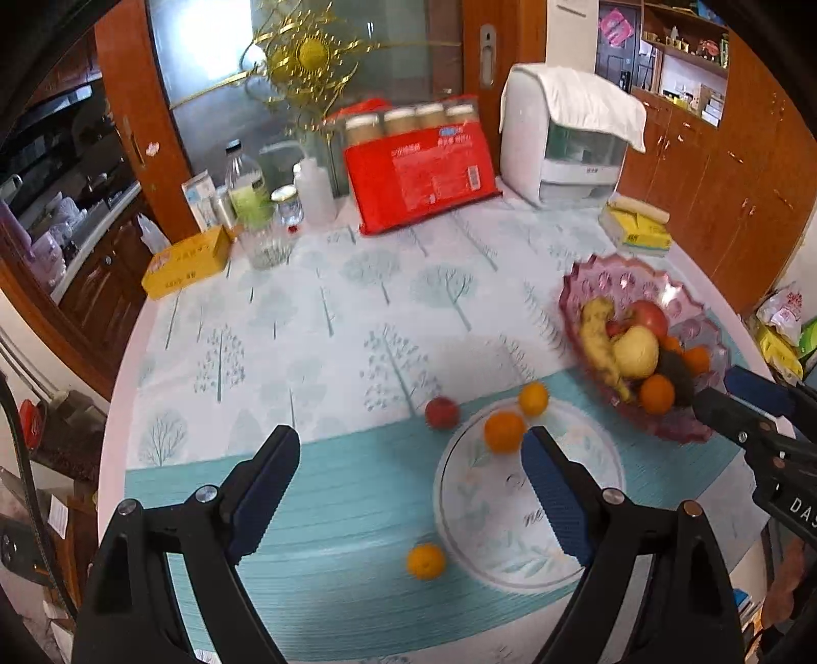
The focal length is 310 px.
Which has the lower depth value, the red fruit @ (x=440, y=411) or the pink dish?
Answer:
The red fruit.
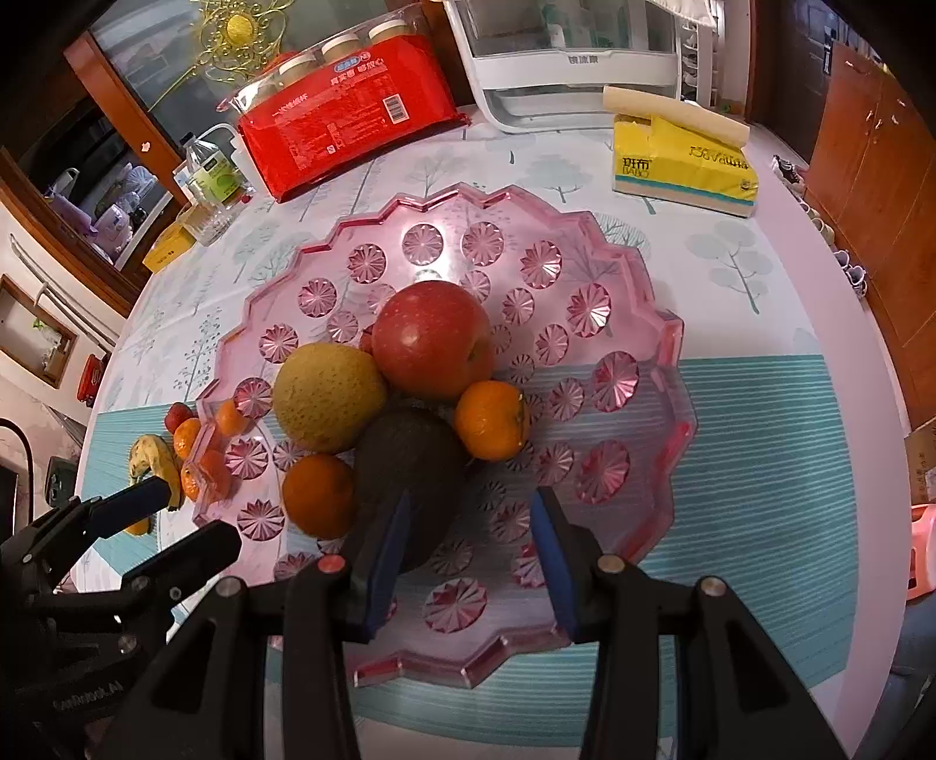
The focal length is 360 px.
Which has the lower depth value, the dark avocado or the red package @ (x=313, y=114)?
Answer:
The dark avocado.
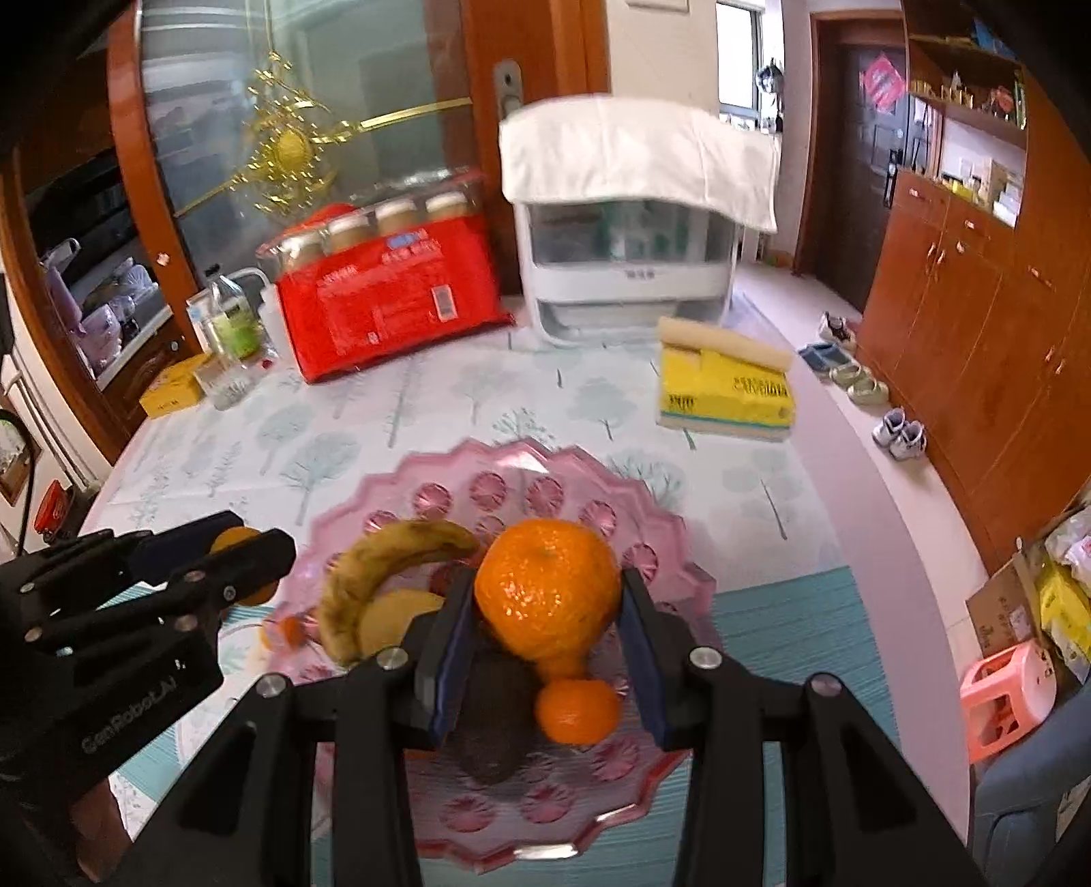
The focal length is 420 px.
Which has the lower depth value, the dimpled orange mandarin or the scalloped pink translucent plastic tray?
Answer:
The dimpled orange mandarin.
